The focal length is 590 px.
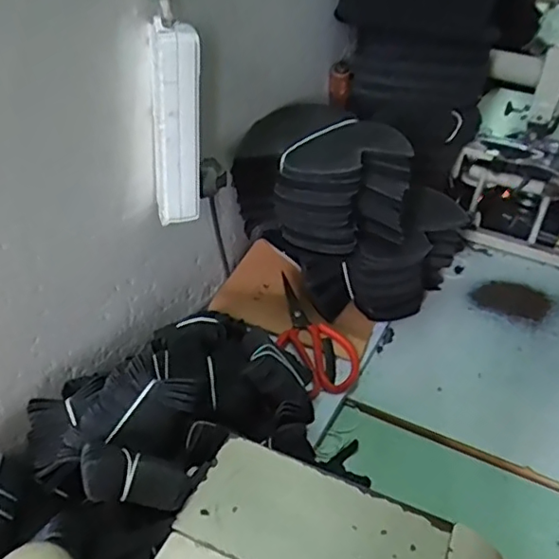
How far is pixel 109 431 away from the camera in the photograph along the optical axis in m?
0.476

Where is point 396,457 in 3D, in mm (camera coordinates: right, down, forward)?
(123, 186, 620)

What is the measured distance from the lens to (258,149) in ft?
2.270

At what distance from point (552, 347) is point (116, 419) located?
54.3 cm

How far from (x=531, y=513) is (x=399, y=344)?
245 mm

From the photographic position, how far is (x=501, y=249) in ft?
2.978

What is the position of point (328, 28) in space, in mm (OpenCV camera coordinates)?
(68, -349, 819)

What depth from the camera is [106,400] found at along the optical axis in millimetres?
482

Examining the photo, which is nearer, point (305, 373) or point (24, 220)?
point (24, 220)

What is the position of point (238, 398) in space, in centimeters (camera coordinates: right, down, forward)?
(-3.9, 11.2, 56.1)

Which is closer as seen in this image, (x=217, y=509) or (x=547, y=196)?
(x=217, y=509)

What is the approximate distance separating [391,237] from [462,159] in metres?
0.278

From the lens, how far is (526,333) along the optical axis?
0.764 metres

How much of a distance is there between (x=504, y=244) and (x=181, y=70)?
617mm

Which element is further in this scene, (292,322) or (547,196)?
(547,196)

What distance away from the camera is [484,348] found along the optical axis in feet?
2.425

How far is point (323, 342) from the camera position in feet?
2.361

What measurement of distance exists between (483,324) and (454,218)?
154 mm

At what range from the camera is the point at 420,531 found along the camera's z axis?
410 millimetres

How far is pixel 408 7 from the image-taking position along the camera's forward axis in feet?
2.488

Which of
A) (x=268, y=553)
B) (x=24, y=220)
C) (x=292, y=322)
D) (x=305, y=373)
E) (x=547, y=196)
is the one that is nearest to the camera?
(x=268, y=553)

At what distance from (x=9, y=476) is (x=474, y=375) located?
1.669 ft

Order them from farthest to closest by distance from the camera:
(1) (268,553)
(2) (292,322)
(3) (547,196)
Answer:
(3) (547,196) > (2) (292,322) > (1) (268,553)
